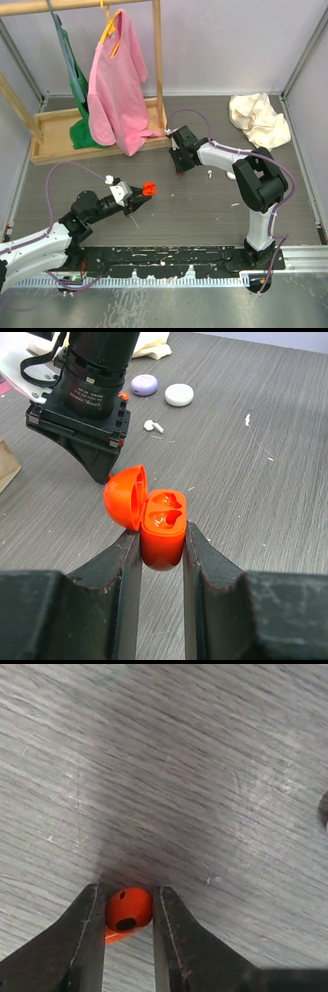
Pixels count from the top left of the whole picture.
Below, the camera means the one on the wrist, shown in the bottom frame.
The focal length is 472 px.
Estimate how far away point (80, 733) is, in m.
0.132
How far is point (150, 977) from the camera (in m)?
0.163
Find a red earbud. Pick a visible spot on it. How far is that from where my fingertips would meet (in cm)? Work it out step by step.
Where the fingertips would meet: at (128, 895), depth ≈ 14.9 cm
Red earbud: at (128, 910), depth ≈ 14.3 cm
Ahead = object depth - fingertip depth = 14.3 - 14.9 = -0.6 cm
Right of the fingertips ≈ 0.0 cm
Down from the fingertips ≈ 0.4 cm
Total distance = √(ahead² + right² + down²) = √((-0.6)² + 0.0² + 0.4²) = 0.7 cm
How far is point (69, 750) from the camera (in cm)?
13.4
